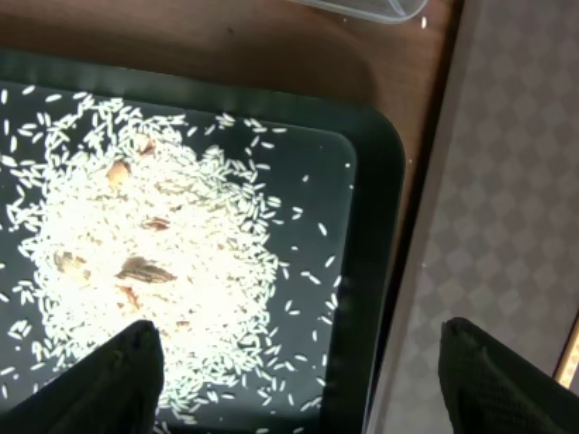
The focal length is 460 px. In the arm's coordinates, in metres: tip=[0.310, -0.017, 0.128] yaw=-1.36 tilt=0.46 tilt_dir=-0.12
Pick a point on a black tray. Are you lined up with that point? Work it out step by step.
Black tray: at (338, 144)
Where the gripper would land: (252, 242)
Offset right in the picture ~ 0.043 m
Offset up in the picture ~ 0.049 m
Picture right, in the arm's axes = (cos(yaw), sin(yaw)) = (cos(-1.36), sin(-1.36)) = (0.209, -0.978)
Picture up, in the arm's axes = (-sin(yaw), cos(yaw)) = (0.978, 0.209)
Move = offset right * picture right + offset up * picture up = 0.043 * (0.209, -0.978) + 0.049 * (0.978, 0.209) = (0.057, -0.032) m
Target = tip + move = (0.310, -0.017) + (0.057, -0.032) = (0.367, -0.049) m
Distance to move = sqrt(0.057**2 + (-0.032)**2) = 0.065 m
Lined up (within 0.02 m)? 0.065 >= 0.02, so no
